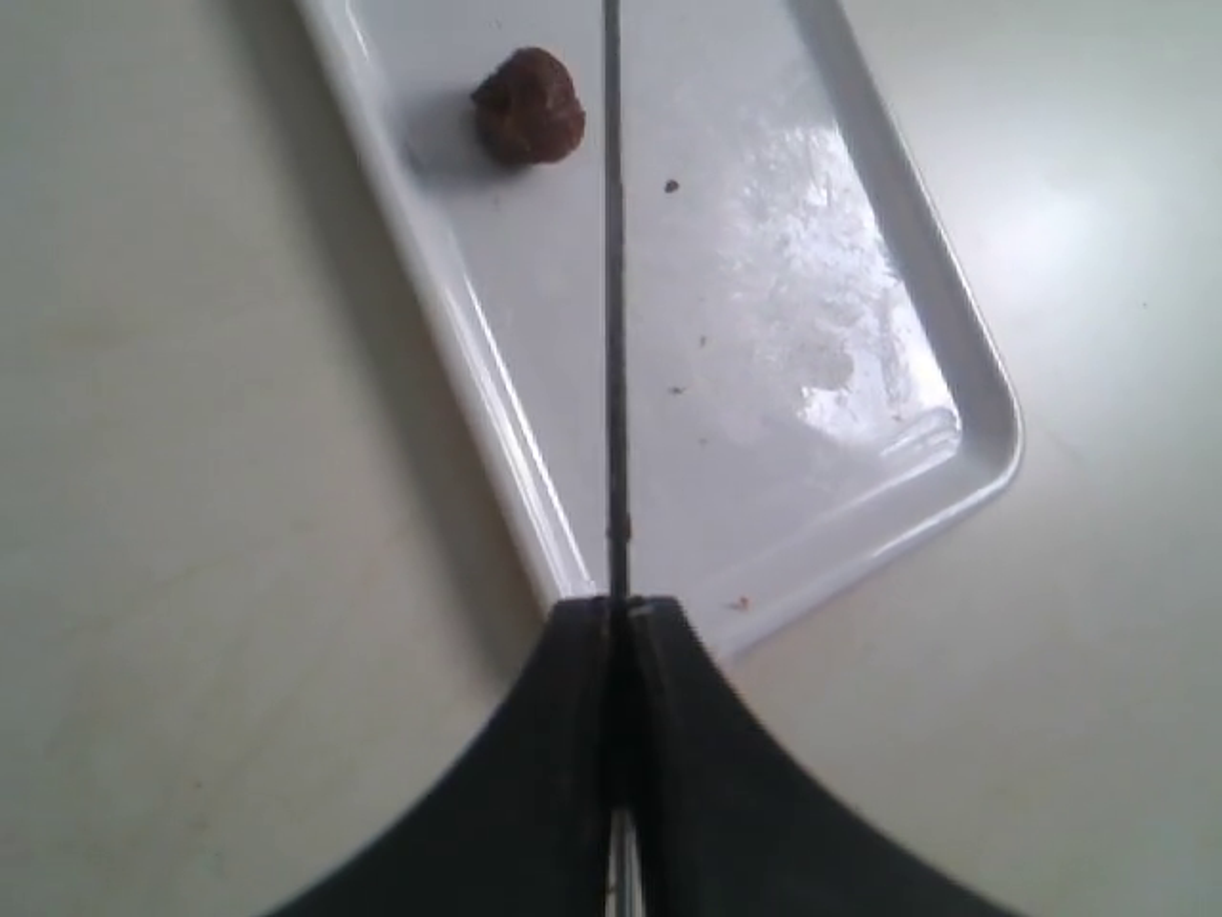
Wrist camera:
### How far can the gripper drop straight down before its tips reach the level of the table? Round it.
Around 10 cm.

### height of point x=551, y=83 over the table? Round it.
Around 3 cm.

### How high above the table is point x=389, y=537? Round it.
Around 0 cm.

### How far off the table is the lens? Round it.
Around 21 cm.

